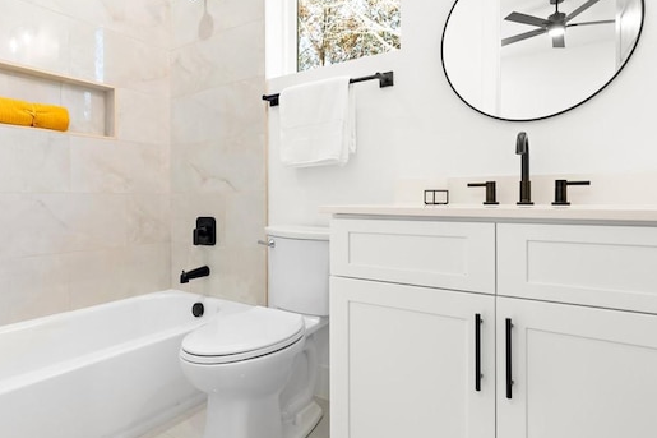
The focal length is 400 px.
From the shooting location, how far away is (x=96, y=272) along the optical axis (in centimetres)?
203

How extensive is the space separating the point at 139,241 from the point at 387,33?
172 centimetres

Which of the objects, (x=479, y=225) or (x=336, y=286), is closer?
(x=479, y=225)

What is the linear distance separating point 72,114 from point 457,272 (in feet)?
6.61

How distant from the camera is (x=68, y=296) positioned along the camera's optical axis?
1.91m

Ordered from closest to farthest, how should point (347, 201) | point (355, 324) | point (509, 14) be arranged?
point (355, 324) < point (509, 14) < point (347, 201)

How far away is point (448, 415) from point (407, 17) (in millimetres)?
1471

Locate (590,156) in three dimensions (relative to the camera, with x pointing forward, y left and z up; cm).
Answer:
(132, -86, 21)

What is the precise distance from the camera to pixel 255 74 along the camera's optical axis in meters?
2.04

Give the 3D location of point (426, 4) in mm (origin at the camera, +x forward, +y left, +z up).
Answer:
(1601, -394, 862)

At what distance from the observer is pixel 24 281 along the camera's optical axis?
5.77 feet

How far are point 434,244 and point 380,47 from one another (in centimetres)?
118

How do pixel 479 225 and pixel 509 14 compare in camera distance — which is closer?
pixel 479 225

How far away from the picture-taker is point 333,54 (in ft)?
6.48

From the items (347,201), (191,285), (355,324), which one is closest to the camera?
(355,324)

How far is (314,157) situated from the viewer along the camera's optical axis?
176 cm

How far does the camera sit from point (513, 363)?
960mm

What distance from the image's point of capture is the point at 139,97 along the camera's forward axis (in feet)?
7.30

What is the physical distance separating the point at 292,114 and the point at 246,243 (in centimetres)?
72

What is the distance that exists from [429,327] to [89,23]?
217 centimetres

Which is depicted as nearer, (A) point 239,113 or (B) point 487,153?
(B) point 487,153

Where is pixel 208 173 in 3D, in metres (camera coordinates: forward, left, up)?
(2.22, 0.68, 0.26)

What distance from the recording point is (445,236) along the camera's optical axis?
1.04 meters
